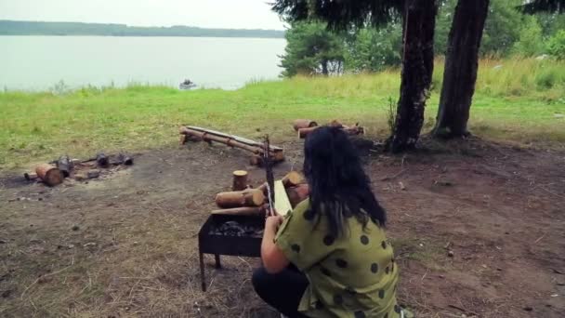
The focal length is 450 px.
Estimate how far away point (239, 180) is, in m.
3.71
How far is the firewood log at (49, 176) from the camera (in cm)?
472.7
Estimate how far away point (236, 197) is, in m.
3.03
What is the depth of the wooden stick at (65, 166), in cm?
502.7
